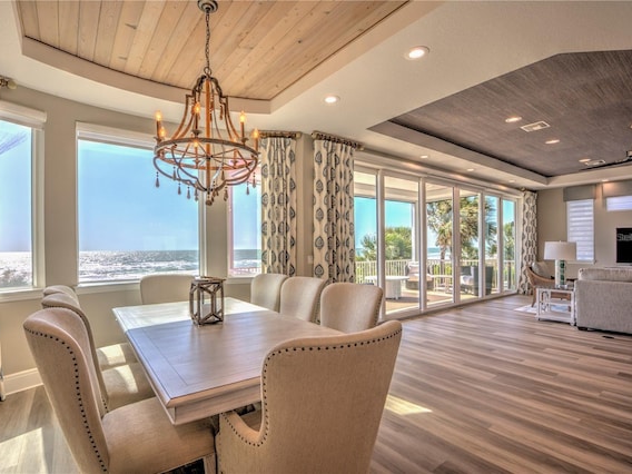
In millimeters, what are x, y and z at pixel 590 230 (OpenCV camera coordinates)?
(6275, -140, 7908)

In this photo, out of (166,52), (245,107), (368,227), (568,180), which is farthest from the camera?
(568,180)

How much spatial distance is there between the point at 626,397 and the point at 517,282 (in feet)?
20.3

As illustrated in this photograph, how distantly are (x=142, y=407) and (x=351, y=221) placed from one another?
11.2 ft

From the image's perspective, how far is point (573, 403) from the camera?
2.66 metres

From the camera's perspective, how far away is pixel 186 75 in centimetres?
300

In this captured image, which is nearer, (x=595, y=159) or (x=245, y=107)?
(x=245, y=107)

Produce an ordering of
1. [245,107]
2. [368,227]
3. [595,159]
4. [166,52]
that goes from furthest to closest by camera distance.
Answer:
1. [595,159]
2. [368,227]
3. [245,107]
4. [166,52]

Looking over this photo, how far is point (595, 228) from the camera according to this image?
781cm

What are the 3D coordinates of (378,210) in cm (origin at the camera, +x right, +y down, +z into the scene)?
(97, -41, 523)

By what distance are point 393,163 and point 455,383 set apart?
11.0 ft

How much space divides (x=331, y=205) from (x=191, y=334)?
2.77m

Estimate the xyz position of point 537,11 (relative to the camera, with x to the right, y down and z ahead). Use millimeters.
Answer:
(1287, -1310, 1992)

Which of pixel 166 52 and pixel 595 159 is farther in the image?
pixel 595 159

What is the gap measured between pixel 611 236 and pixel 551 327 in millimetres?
4143

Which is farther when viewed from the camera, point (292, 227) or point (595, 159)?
point (595, 159)

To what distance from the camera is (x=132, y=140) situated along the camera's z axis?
3.51m

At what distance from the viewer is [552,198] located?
8.54 metres

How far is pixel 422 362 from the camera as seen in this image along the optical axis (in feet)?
11.7

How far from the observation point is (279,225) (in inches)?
159

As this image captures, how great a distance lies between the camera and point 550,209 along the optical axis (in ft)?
28.1

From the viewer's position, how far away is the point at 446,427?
2.30 m

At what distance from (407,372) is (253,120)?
10.2 ft
